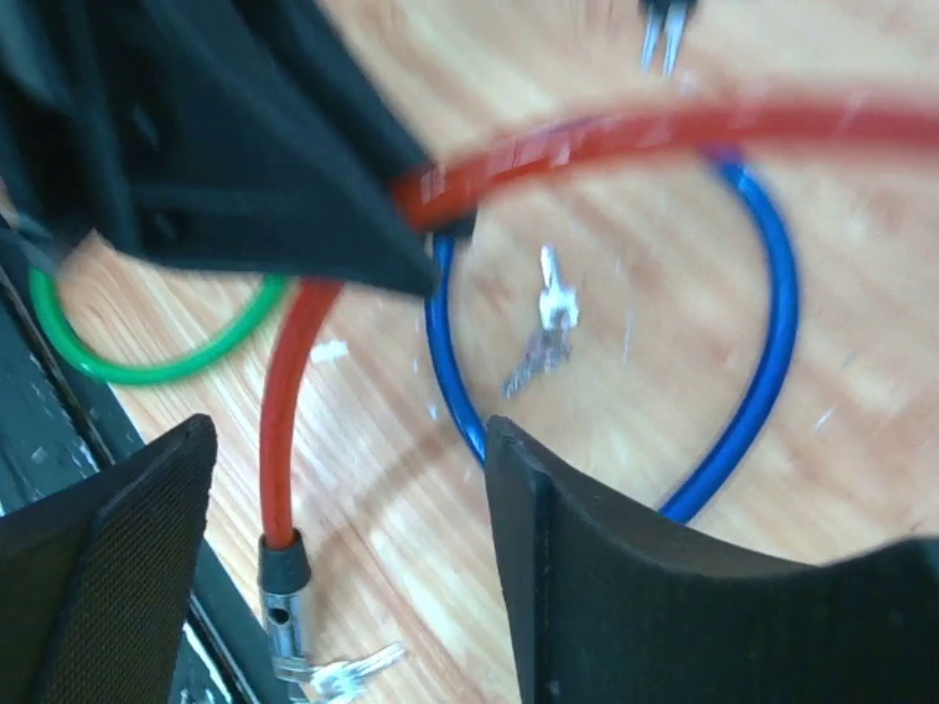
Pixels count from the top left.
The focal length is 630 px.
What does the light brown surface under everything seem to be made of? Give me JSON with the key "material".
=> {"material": "wood"}
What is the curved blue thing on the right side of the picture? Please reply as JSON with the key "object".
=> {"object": "blue cable"}
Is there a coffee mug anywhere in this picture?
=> No, there is no coffee mug in view.
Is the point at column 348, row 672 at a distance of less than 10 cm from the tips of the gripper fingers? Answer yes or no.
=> no
